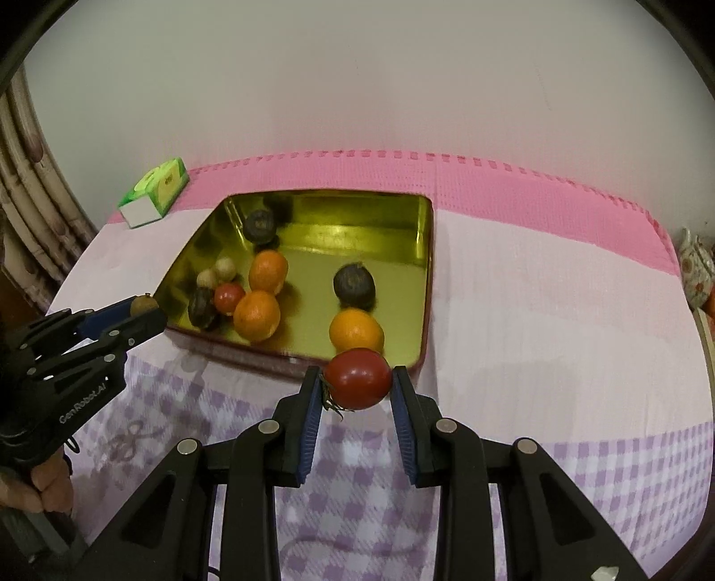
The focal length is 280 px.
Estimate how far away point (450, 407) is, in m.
0.17
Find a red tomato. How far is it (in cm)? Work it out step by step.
Location: (358, 376)
Endpoints: (329, 390), (390, 366)
Span in pixels = sqrt((390 - 329)^2 + (390 - 366)^2) = 66 px
True span ≈ 2.7 cm
Distance = focal length * true span / span in pixels = 280 * 2.7 / 66 = 11.5 cm
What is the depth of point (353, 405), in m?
0.11
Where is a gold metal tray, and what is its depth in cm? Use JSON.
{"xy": [334, 229], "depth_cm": 29.8}
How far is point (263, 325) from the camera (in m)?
0.20
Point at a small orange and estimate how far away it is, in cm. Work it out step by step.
Location: (353, 327)
Endpoints: (329, 330), (382, 330)
Span in pixels = 382 - 329 = 53 px
True span ≈ 3.8 cm
Distance = focal length * true span / span in pixels = 280 * 3.8 / 53 = 20.1 cm
